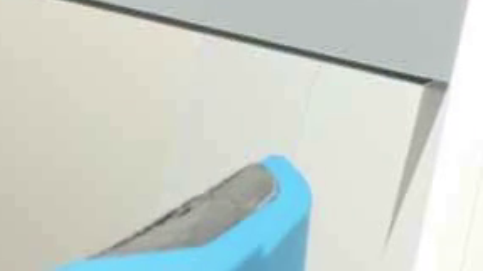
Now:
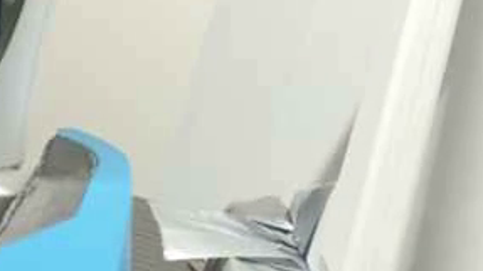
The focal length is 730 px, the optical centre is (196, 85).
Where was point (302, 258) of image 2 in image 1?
out of view
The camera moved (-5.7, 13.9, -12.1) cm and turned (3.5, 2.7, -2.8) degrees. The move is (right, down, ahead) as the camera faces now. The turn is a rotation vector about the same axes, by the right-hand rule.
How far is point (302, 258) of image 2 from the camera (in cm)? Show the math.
In image 1: out of view, so can't triangulate
Depth ≈ 33.3 cm
